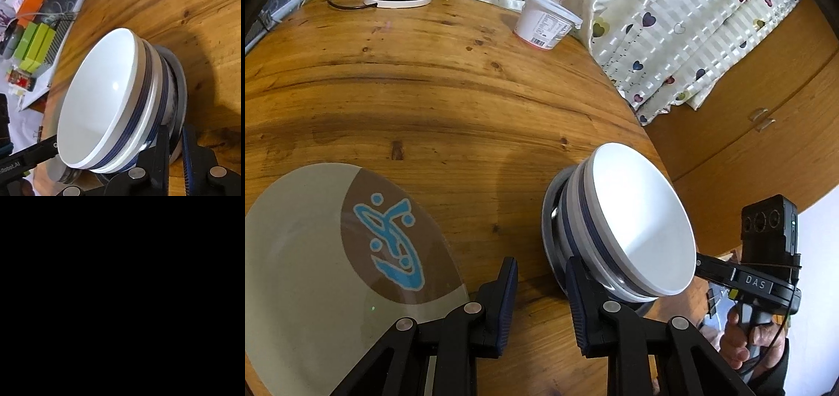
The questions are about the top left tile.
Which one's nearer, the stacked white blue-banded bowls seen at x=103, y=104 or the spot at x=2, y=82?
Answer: The stacked white blue-banded bowls seen at x=103, y=104.
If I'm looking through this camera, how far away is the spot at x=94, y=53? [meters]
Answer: Around 0.191 meters.
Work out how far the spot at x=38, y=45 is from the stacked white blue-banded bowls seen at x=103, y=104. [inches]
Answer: Just about 25.4 inches.
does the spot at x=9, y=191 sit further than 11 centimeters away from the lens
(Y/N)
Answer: Y.
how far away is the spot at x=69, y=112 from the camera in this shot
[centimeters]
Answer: I'd estimate 19.4 centimeters.
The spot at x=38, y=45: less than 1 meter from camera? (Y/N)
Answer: Y.
